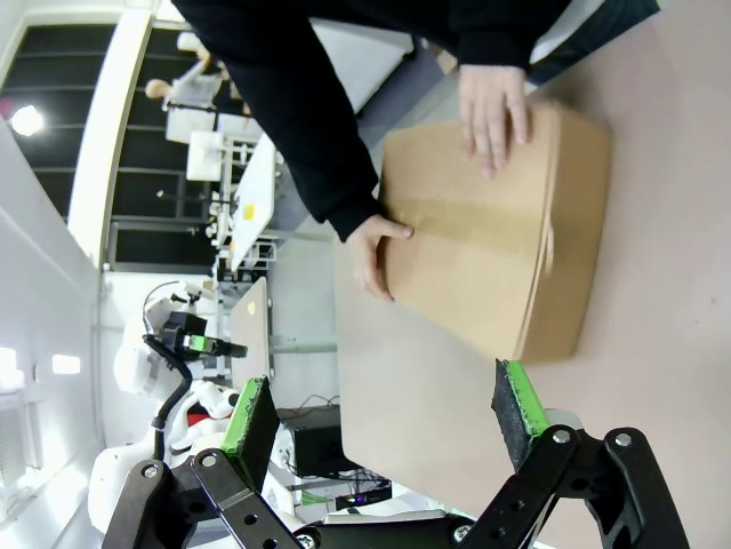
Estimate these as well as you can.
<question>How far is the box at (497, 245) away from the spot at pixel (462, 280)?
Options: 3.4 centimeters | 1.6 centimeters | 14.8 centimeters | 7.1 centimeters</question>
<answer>7.1 centimeters</answer>
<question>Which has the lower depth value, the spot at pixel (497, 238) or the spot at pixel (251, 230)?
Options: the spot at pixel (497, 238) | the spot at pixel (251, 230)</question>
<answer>the spot at pixel (497, 238)</answer>
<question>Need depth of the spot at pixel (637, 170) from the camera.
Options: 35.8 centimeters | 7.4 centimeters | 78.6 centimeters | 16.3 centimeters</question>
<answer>35.8 centimeters</answer>
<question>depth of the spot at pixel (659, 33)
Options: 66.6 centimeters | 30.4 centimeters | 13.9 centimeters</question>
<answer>30.4 centimeters</answer>
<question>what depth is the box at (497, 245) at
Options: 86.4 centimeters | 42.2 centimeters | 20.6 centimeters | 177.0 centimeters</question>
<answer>42.2 centimeters</answer>
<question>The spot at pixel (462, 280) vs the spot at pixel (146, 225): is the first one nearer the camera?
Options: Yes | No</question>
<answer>Yes</answer>
